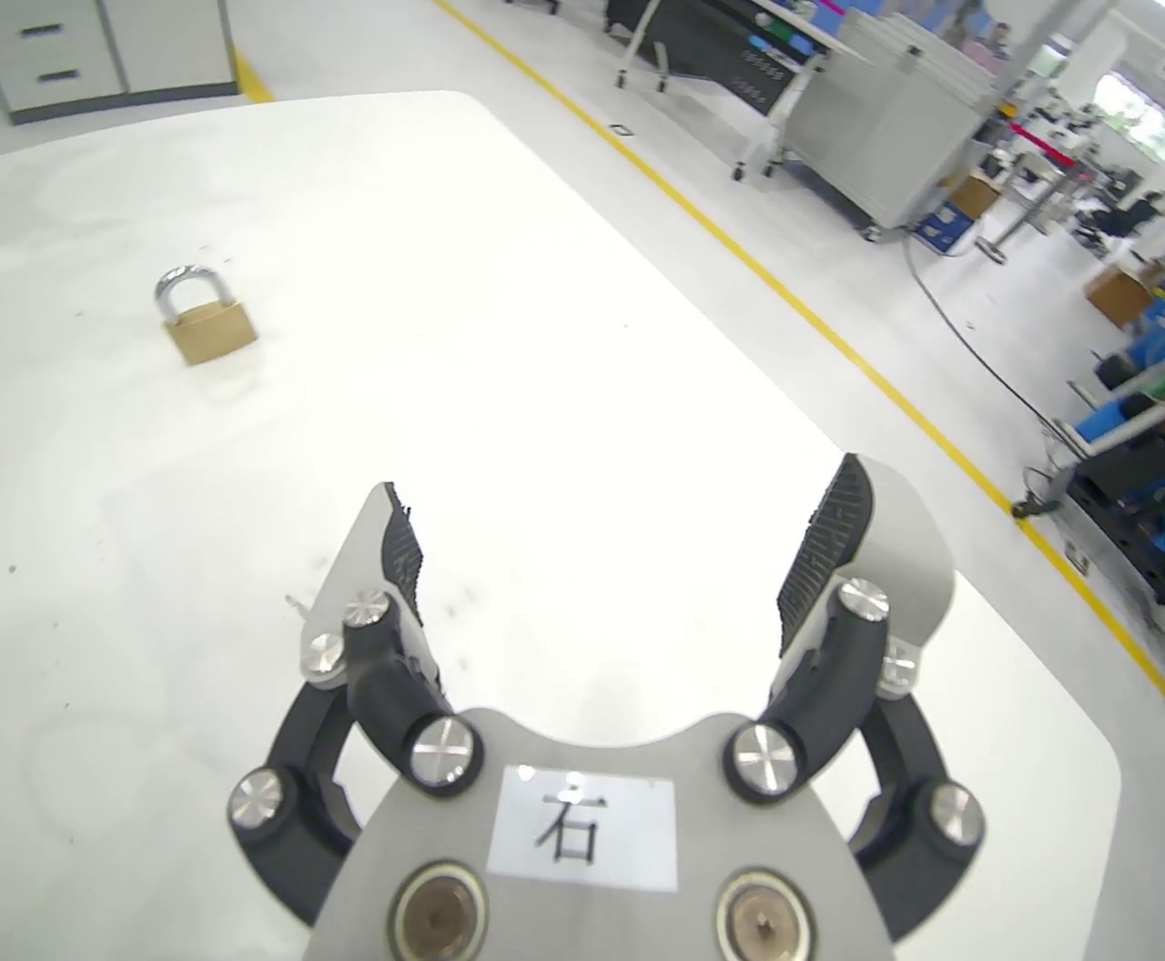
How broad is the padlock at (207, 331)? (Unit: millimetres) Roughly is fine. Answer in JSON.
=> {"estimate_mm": 45}
